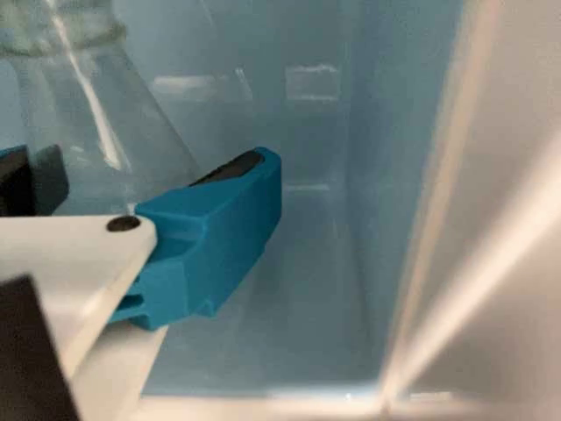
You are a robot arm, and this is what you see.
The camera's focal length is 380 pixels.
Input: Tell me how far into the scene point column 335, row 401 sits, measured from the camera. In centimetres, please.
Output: 13.7
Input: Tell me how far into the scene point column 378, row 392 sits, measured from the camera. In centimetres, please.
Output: 13.7
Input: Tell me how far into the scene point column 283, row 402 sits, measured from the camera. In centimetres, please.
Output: 13.8
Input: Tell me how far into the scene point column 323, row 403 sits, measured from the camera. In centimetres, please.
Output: 13.7
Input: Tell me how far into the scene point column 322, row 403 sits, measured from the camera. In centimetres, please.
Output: 13.7
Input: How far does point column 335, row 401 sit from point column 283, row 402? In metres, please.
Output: 0.018
